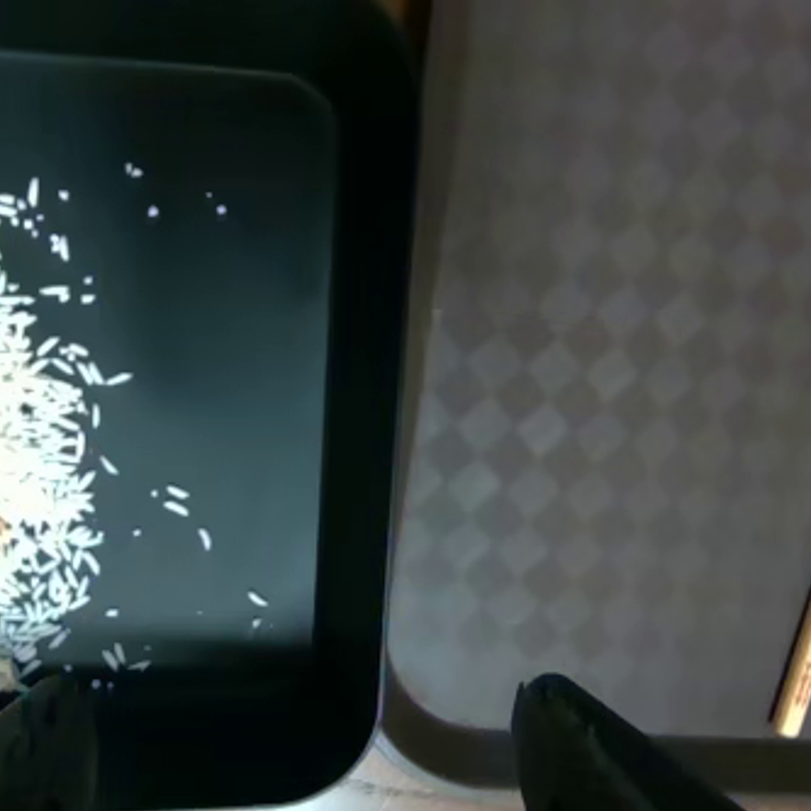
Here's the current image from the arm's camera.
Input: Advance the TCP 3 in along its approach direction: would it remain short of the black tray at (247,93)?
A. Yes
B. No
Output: A
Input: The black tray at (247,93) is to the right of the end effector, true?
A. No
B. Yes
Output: A
